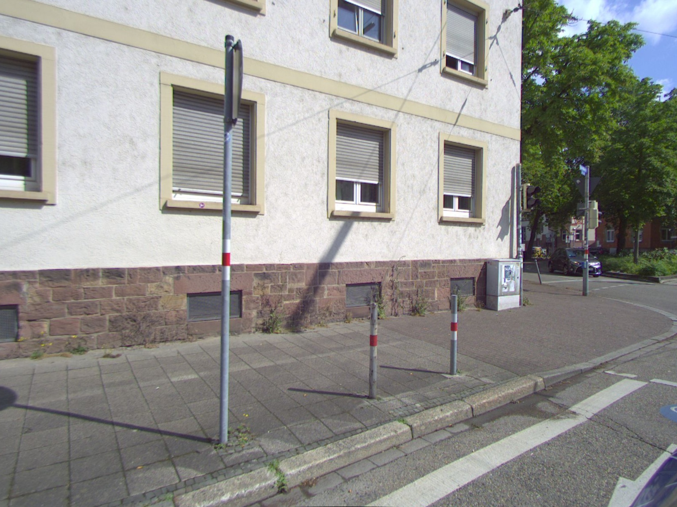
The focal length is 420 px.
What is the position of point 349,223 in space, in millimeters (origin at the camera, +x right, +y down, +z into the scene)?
(199, -512, 7457)

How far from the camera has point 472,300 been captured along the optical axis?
9185mm

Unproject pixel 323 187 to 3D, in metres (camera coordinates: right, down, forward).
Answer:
(-0.26, -1.08, 7.15)

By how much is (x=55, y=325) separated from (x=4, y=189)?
1.62 m

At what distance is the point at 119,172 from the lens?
551 cm

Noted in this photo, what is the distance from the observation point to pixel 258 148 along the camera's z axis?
21.4ft

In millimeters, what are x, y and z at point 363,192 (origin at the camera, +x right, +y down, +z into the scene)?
(504, -1147, 8216)

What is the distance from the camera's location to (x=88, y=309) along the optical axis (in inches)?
209

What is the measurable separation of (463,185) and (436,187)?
1.01m

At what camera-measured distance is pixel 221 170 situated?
20.9 feet

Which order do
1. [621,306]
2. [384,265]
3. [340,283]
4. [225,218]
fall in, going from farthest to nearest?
[621,306], [384,265], [340,283], [225,218]

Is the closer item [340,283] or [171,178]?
[171,178]

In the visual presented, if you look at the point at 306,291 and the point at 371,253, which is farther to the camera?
the point at 371,253

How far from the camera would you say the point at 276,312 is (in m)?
6.65

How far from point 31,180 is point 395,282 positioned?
5761 mm

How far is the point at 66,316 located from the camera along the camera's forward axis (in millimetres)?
5189

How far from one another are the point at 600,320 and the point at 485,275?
241 centimetres

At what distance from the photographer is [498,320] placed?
806cm

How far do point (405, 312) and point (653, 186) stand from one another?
71.6 ft

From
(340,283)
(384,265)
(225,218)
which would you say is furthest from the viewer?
(384,265)

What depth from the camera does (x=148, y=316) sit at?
221 inches

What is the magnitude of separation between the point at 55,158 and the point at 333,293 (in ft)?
14.2

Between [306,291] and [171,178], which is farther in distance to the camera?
[306,291]
